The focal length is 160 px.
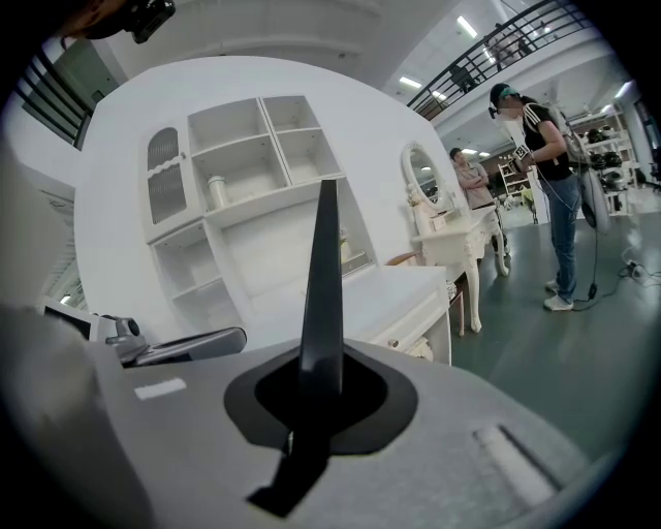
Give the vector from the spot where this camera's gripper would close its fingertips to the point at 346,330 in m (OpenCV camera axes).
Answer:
(0.053, 0.123, 0.270)

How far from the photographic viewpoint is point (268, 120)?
611 mm

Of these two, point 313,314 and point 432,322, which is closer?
point 313,314

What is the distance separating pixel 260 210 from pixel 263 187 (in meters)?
0.186

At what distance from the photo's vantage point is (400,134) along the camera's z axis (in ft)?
4.088

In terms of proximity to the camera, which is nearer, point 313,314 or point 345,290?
point 313,314

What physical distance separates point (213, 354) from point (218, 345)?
0.42 inches

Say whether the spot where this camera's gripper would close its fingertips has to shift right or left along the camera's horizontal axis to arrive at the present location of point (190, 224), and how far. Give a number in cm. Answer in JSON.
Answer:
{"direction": "left", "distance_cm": 55.6}

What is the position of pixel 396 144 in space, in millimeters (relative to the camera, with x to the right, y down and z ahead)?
(643, -1112, 1214)

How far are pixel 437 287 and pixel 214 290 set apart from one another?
1.027 meters

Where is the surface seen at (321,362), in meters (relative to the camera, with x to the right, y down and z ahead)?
(-0.003, 0.044, 0.060)

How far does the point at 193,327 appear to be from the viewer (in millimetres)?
550

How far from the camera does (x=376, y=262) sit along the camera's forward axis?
817 millimetres

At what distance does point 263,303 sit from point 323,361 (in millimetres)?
860

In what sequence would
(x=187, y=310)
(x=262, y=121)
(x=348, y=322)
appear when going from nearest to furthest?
(x=348, y=322) < (x=187, y=310) < (x=262, y=121)

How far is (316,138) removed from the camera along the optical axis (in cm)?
78.2

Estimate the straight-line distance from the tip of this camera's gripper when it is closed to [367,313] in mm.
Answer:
346

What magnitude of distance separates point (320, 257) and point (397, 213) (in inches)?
50.13

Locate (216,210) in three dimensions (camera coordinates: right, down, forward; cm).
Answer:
(-46.1, -20.9, 54.6)

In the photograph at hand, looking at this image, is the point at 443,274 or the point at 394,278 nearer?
the point at 443,274

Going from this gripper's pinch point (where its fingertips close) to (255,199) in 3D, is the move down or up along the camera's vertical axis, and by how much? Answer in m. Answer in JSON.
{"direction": "up", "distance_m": 0.317}

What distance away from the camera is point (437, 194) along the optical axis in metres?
1.380

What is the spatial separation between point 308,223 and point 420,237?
34.14 inches

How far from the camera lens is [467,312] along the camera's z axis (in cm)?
107.4

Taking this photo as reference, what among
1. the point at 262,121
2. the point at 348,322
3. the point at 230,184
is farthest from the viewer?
the point at 230,184

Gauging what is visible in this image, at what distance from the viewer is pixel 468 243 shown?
78.3 centimetres

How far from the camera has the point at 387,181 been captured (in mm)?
1152
